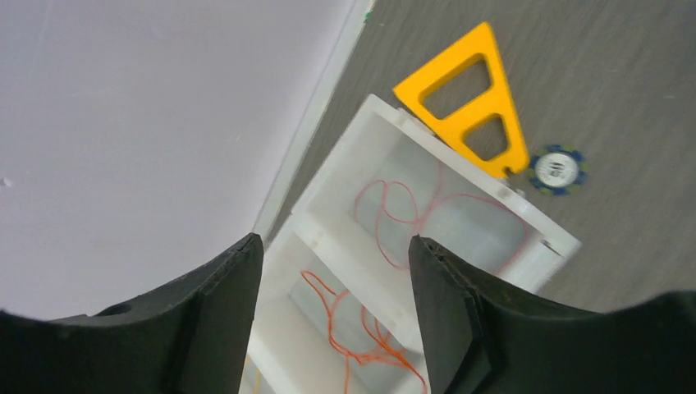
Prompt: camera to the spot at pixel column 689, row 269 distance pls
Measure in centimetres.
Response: 23.7 centimetres

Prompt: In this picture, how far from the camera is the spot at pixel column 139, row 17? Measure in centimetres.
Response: 24.3 centimetres

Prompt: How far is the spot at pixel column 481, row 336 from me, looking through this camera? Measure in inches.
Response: 3.0 inches

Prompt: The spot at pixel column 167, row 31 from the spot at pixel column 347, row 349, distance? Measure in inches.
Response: 12.6 inches

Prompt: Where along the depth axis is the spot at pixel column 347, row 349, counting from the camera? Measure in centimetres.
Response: 35.4 centimetres

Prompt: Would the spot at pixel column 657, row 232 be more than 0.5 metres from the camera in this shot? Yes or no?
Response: no

